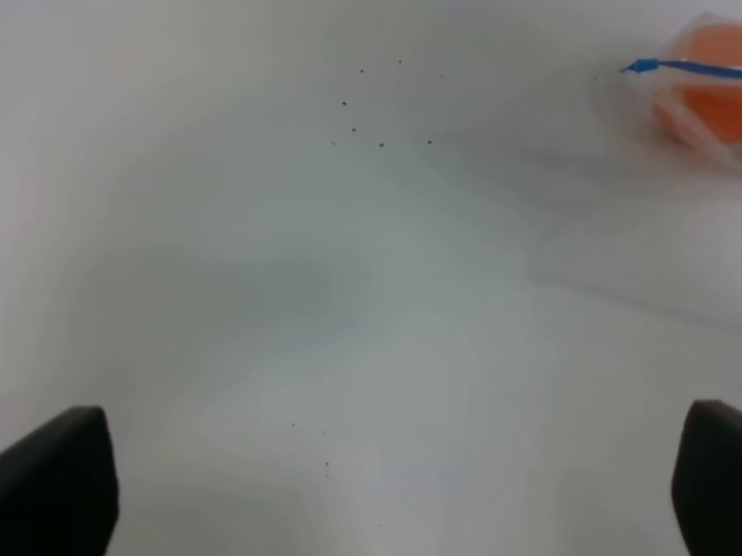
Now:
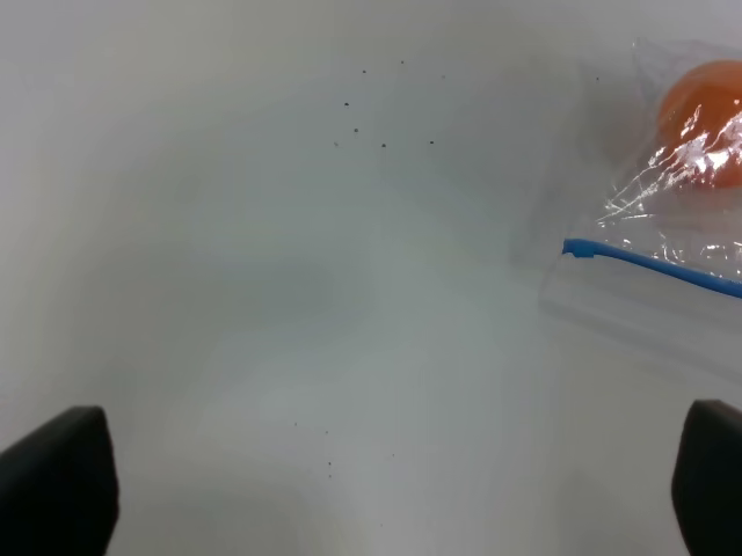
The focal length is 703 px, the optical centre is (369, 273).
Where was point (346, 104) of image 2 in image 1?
[343, 103]
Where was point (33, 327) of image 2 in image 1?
[30, 327]
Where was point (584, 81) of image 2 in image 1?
[583, 81]
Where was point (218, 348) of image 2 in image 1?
[216, 348]
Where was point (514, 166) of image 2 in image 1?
[513, 165]
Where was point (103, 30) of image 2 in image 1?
[102, 30]
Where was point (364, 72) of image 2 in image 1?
[363, 72]
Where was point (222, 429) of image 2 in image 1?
[220, 429]
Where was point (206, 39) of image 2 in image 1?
[205, 39]
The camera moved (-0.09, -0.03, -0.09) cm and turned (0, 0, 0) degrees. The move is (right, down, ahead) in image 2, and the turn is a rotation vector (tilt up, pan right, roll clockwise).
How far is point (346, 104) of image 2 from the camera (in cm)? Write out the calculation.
Match in image 1: (343, 103)
Lens distortion: small
With the camera's turn undone = (343, 103) rotated by (0, 0, 0) degrees = (343, 103)
Shift in x = 343 − 346 = -3 px, too small to triangulate
Depth by eye ≈ 47.9 cm
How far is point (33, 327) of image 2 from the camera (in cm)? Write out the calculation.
Match in image 1: (30, 327)
Lens distortion: small
With the camera's turn undone = (30, 327) rotated by (0, 0, 0) degrees = (30, 327)
Shift in x = 30 − 33 = -3 px, too small to triangulate
Depth by eye ≈ 41.3 cm
